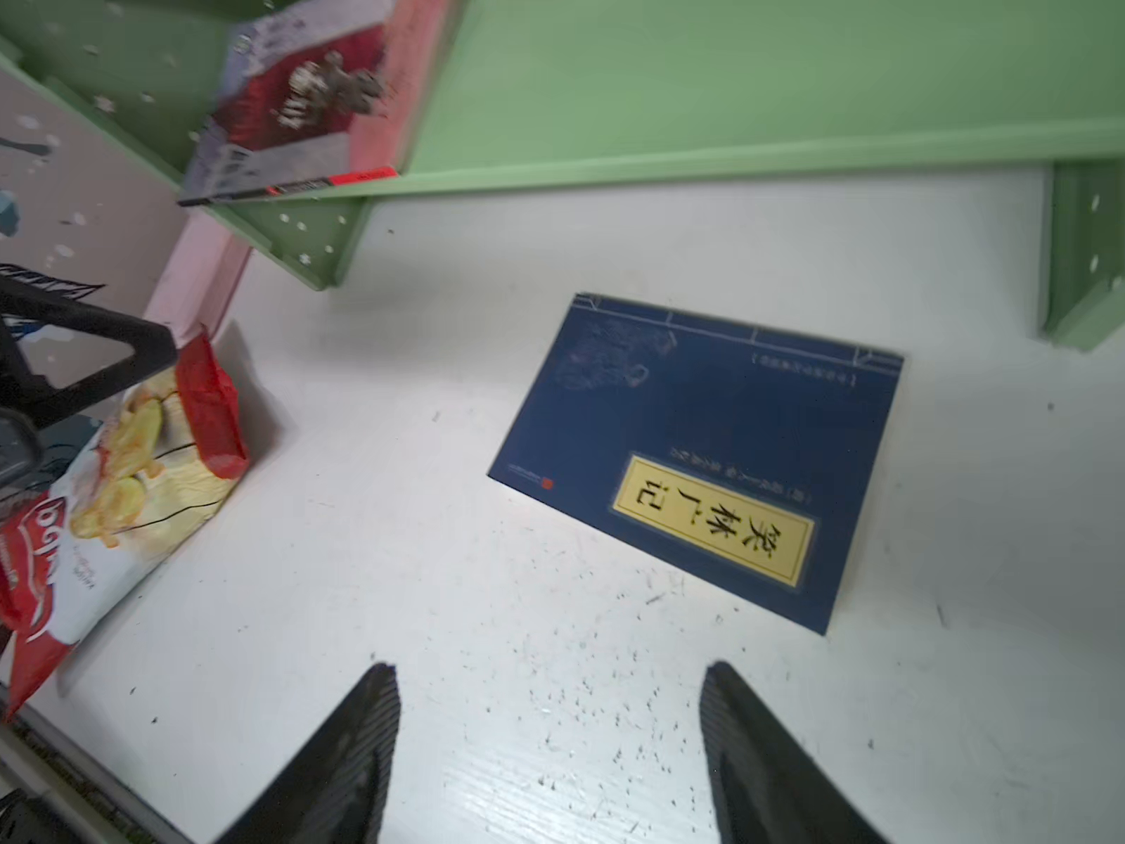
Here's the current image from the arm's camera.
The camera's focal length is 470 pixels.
The width across the blue book works out to 0.131 m.
Of the red crisp bag and the blue book, the lower depth value goes to the blue book.
The estimated length of the blue book is 0.186 m.
